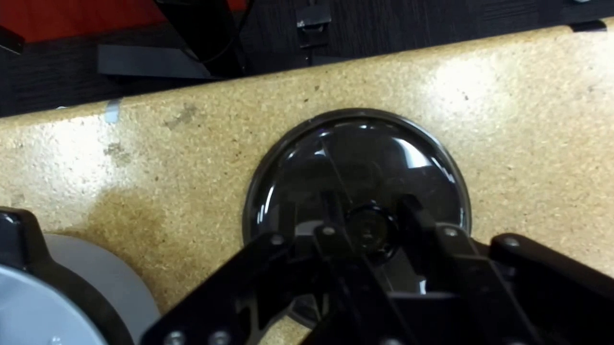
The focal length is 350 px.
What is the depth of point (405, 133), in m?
0.184
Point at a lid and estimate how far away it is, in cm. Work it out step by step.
Position in the image: (357, 152)
Edges: (262, 159), (470, 228)
Size in pixels = √((470 - 262)² + (228 - 159)²) = 219 px
Real size ≈ 11.9 cm
Distance from the camera = focal length · real size / size in pixels = 350 · 11.9 / 219 = 19.0 cm
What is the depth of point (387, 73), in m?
0.194
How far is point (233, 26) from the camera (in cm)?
60.5
